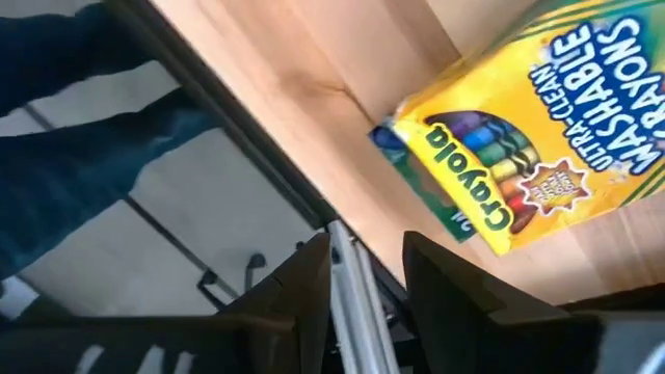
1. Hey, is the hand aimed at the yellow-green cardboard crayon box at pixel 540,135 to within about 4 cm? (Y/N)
N
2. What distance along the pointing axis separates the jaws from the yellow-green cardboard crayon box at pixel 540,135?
About 20 mm
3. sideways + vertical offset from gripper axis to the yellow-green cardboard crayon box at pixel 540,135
Right by 60 mm, up by 31 mm
